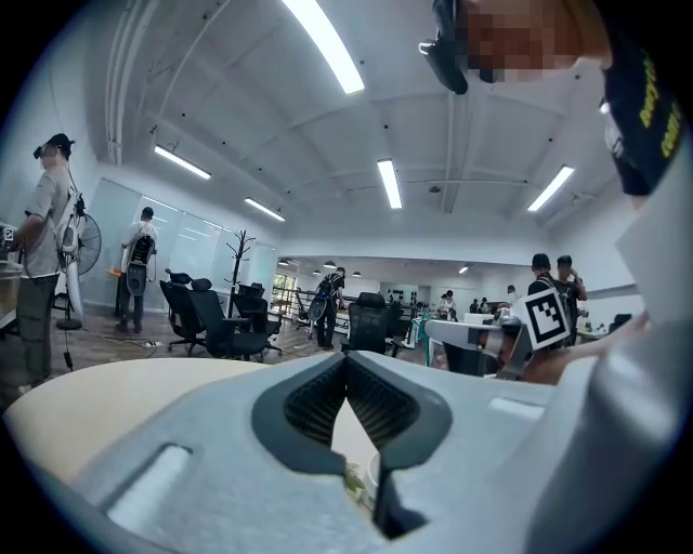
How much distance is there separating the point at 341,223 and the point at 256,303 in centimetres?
371.1

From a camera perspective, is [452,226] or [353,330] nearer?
[353,330]

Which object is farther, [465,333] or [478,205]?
[478,205]

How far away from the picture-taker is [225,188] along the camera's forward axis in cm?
357.6

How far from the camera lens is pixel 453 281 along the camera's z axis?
15.282ft

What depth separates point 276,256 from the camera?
18.174 ft

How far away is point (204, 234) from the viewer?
10.893 ft

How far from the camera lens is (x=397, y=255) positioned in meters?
4.029

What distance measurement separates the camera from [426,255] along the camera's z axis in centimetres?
373.8

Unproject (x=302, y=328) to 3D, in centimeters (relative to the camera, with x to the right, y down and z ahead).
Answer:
(-120.9, 147.3, 427.1)

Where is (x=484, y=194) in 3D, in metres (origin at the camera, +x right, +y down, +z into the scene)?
(3.085, -1.811, 2.800)

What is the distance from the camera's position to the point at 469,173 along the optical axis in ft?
7.889

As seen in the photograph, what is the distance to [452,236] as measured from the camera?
3551 millimetres

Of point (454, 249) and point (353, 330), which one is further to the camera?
point (454, 249)

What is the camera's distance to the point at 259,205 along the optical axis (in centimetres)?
344.6

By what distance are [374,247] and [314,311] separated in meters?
2.318

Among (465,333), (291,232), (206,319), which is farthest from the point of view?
(291,232)

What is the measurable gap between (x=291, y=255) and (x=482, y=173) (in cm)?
562.2

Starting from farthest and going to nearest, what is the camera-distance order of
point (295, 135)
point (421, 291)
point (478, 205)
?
point (421, 291) → point (478, 205) → point (295, 135)

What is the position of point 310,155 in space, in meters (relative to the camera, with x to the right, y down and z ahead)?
(-0.763, -2.502, 2.927)

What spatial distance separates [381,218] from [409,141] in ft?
7.458

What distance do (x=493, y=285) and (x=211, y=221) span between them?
8.459 meters

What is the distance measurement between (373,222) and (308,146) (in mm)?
2549
